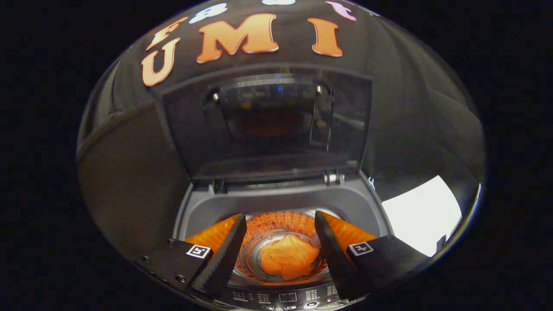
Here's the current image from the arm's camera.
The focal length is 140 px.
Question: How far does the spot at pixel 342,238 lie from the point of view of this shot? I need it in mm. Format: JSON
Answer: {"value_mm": 87}

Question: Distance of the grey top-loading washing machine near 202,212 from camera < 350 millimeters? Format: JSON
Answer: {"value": true}

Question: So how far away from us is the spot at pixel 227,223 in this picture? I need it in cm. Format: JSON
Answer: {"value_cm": 12.1}

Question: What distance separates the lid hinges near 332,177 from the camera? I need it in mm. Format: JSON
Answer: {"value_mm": 282}

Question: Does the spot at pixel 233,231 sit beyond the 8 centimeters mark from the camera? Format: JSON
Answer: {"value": true}

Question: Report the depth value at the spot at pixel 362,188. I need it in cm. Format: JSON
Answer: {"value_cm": 25.7}

